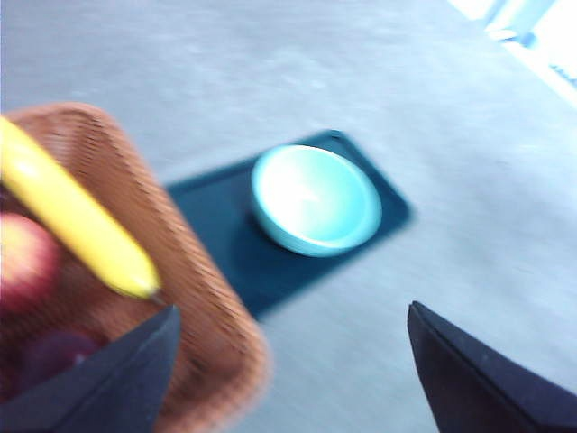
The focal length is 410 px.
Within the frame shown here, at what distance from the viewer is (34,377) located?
0.232 meters

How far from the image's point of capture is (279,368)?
0.346 metres

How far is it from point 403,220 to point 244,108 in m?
0.241

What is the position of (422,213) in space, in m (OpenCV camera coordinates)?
(0.159, -0.005, 0.515)

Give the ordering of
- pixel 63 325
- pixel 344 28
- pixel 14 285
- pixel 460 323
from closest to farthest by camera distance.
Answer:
pixel 14 285, pixel 63 325, pixel 460 323, pixel 344 28

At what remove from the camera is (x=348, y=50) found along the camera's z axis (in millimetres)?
681

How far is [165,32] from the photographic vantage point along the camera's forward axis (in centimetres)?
55.1

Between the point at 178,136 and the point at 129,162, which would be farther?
the point at 178,136

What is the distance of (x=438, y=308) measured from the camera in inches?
17.26

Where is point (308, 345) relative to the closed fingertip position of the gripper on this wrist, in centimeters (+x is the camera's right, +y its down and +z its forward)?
(1.1, 8.5, 24.3)

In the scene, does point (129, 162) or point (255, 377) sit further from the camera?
point (129, 162)

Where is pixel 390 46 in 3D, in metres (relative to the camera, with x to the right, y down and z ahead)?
(0.172, -0.308, 0.740)

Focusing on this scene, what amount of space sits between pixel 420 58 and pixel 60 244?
0.670 metres

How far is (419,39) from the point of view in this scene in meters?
0.794

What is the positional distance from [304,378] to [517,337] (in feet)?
0.845

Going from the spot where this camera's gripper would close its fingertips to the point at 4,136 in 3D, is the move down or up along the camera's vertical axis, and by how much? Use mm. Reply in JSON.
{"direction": "up", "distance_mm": 87}

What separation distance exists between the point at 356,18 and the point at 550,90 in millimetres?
446

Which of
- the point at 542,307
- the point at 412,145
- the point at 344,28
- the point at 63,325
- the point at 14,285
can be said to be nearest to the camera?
the point at 14,285

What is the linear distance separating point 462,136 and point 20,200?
590 millimetres

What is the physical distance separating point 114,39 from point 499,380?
56.5cm

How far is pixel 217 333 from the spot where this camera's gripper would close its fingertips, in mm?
194

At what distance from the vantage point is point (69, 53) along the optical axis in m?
0.473

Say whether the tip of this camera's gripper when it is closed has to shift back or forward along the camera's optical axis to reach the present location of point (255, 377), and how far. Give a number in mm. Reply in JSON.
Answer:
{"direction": "forward", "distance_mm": 153}

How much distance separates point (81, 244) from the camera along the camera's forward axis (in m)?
0.303

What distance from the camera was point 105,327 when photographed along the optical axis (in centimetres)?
31.0

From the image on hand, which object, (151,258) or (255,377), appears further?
(151,258)

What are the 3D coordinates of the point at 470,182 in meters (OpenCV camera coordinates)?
(0.248, -0.049, 0.584)
